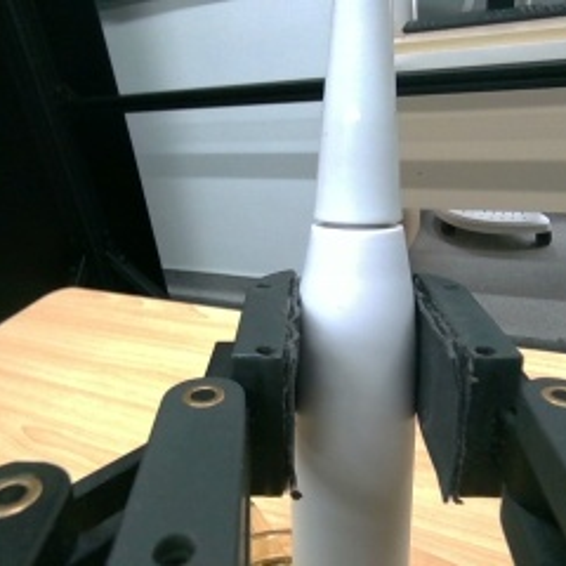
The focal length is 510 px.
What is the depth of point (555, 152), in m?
1.11
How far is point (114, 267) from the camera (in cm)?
155.5
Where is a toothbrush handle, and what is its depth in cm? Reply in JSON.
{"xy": [354, 354], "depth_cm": 9.3}
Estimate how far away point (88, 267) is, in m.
1.53
